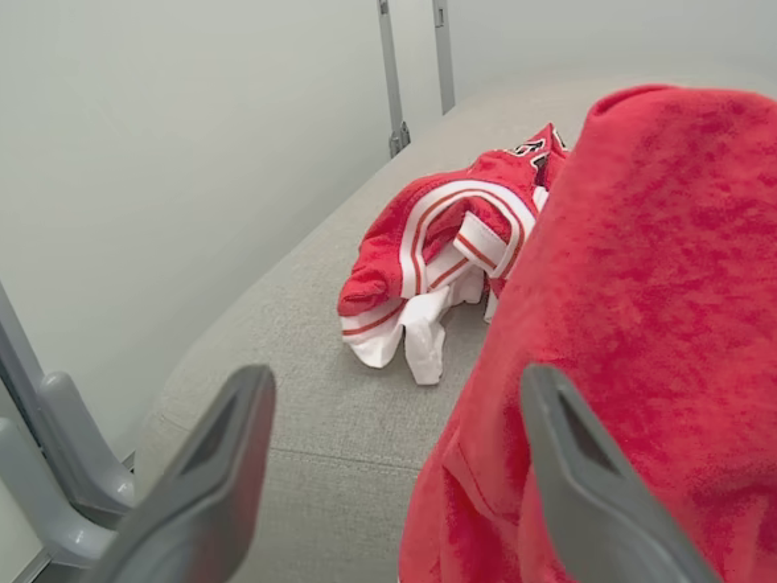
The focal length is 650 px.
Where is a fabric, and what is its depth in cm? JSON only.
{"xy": [402, 300], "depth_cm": 41.4}
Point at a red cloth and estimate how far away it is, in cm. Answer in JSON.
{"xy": [685, 290], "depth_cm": 15.4}
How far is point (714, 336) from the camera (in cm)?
15.3
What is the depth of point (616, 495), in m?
0.08
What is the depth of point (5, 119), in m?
0.61
